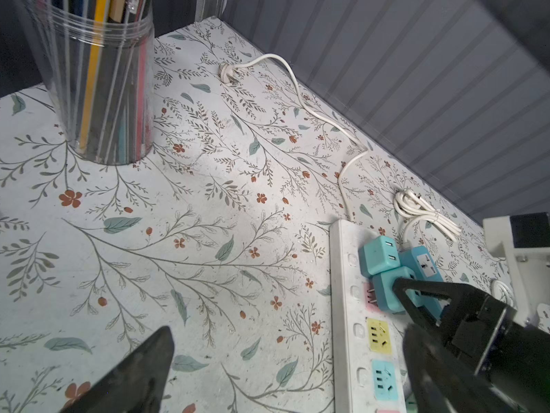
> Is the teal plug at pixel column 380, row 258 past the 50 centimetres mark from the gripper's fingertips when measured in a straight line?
No
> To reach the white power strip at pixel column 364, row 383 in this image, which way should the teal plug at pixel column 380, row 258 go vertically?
Down
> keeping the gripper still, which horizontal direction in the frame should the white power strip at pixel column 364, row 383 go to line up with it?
Left
